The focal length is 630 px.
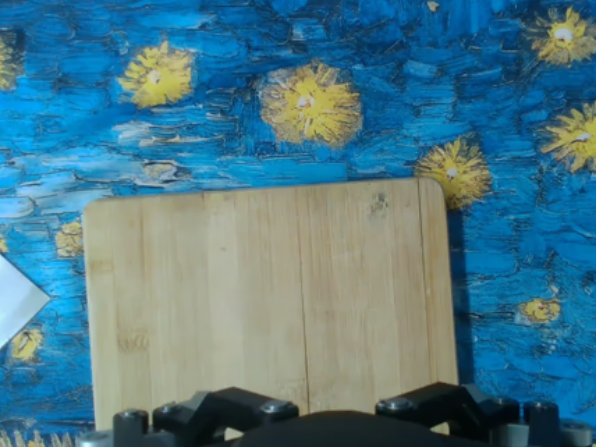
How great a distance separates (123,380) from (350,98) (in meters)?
0.237

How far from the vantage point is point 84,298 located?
43.3cm

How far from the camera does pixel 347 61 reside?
421 millimetres

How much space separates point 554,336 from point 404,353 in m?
0.104

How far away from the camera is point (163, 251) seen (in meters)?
0.417

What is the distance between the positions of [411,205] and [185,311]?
0.530 feet

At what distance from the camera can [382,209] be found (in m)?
0.406

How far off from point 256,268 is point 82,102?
0.528 ft

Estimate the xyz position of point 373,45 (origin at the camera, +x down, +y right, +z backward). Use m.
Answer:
(-0.120, 0.051, -0.420)

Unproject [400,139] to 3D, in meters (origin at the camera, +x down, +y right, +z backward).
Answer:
(-0.056, 0.069, -0.419)

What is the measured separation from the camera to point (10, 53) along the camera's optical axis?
436 millimetres

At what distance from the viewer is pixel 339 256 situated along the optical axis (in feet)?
1.339

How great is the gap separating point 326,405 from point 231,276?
0.341ft

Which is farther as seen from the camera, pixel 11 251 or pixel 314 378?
pixel 11 251

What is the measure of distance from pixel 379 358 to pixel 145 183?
0.637 ft

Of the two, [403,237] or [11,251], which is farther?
[11,251]

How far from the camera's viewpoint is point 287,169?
426 mm

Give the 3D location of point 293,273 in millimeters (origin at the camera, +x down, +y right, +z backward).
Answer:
(33, -3, -410)

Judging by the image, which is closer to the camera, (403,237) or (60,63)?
(403,237)

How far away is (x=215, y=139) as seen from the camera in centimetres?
42.7

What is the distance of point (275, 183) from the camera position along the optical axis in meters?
0.427
